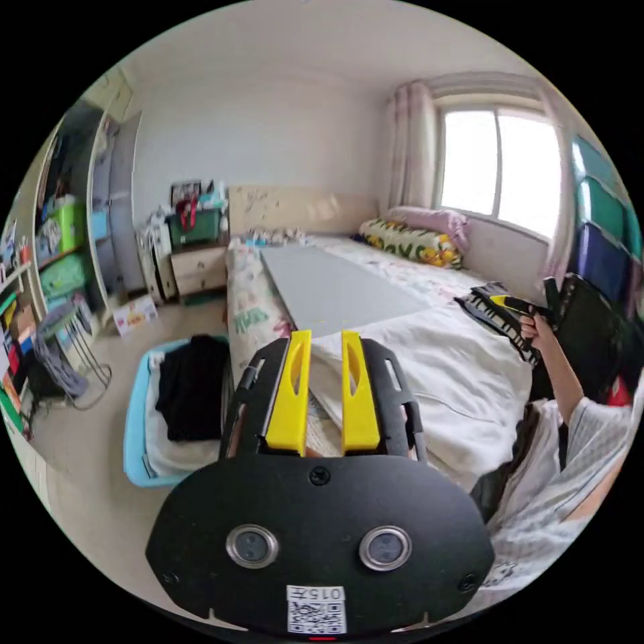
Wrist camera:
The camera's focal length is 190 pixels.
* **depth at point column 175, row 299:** 74.6 in
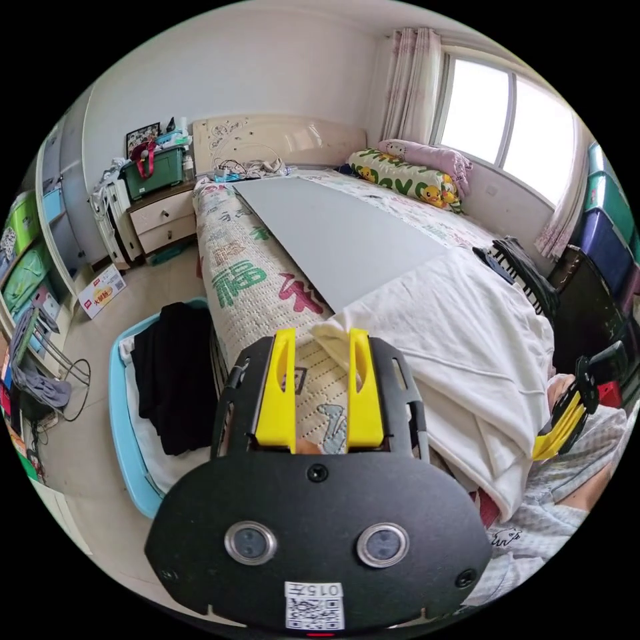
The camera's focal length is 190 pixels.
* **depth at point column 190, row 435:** 15.3 in
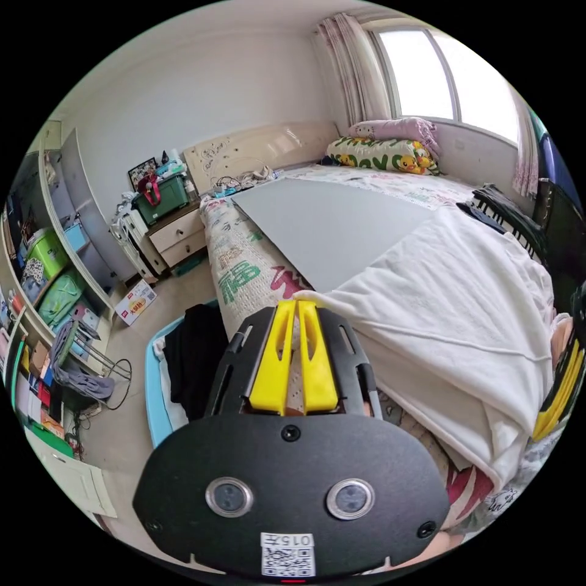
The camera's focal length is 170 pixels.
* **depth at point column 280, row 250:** 18.5 in
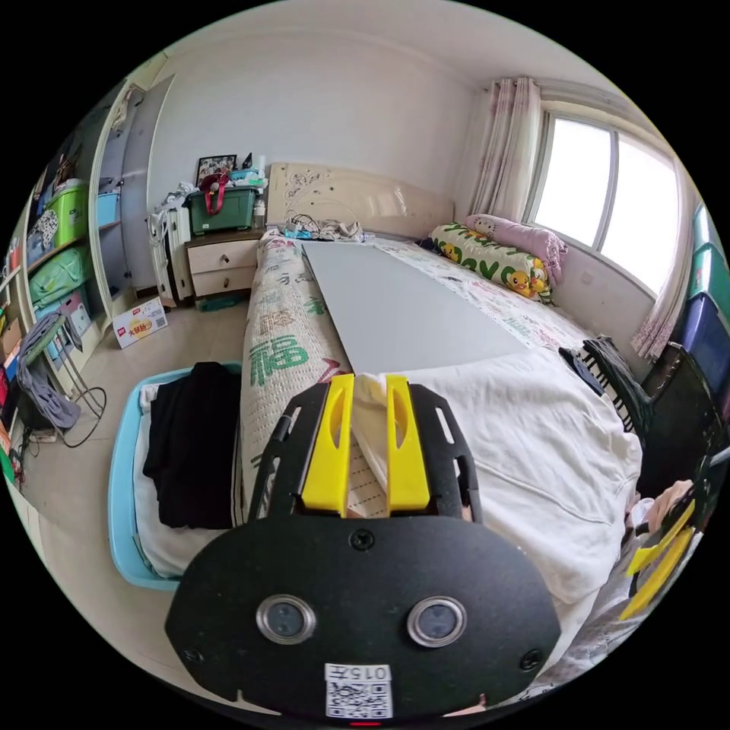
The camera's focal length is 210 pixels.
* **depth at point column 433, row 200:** 92.0 in
